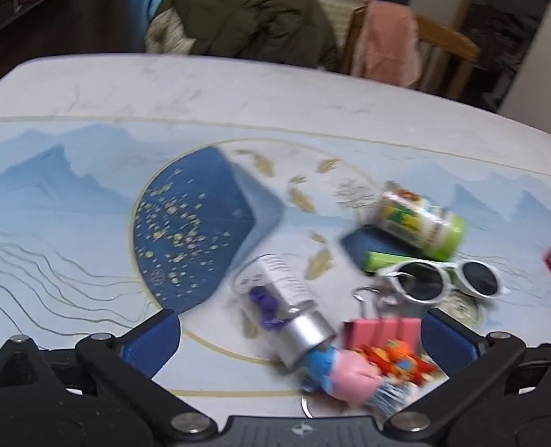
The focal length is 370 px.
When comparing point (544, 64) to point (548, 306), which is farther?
point (544, 64)

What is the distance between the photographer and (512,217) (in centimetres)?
39.0

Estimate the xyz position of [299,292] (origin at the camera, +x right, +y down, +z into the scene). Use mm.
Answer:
(15, 42, 226)

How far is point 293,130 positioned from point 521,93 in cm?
104.9

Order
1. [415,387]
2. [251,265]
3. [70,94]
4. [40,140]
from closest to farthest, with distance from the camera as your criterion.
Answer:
[415,387]
[251,265]
[40,140]
[70,94]

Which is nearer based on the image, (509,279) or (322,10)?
(509,279)

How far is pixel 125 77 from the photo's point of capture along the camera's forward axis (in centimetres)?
45.1

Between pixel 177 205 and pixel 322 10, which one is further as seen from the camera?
pixel 322 10

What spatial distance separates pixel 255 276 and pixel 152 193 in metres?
0.140

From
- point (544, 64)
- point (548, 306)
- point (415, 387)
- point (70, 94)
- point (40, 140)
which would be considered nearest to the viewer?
point (415, 387)

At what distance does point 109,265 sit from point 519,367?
26.0 cm

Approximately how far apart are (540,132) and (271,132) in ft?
1.964

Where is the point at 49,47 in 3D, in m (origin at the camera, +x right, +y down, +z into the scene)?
(-1.656, -1.259, 2.133)

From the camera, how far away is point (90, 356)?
0.083 m

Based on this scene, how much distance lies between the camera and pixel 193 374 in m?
0.217

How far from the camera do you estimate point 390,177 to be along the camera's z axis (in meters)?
0.392

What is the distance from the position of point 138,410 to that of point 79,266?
0.221m

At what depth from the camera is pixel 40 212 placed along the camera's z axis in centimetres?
27.8

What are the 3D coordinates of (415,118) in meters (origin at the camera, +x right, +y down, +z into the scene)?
(0.203, -0.156, 0.508)

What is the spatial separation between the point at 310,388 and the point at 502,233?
0.940 feet

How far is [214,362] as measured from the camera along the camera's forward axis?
8.85 inches

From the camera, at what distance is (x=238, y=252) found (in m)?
0.289

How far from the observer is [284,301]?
0.219 metres
